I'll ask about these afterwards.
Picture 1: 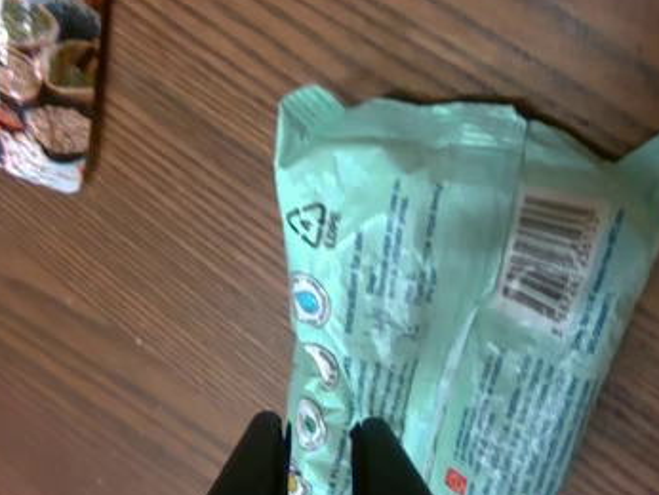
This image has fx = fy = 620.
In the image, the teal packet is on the right.
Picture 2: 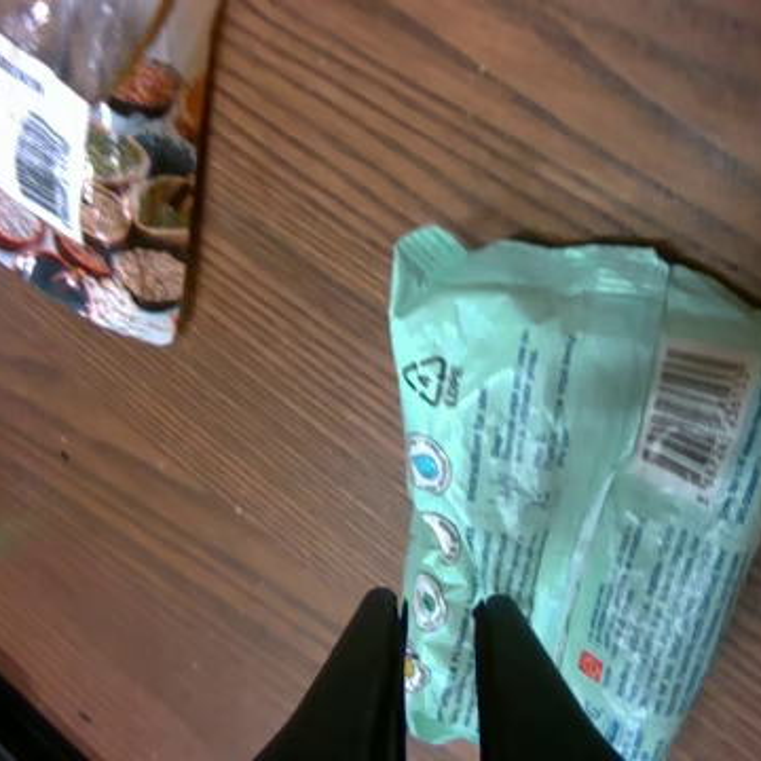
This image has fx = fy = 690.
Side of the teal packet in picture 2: right.
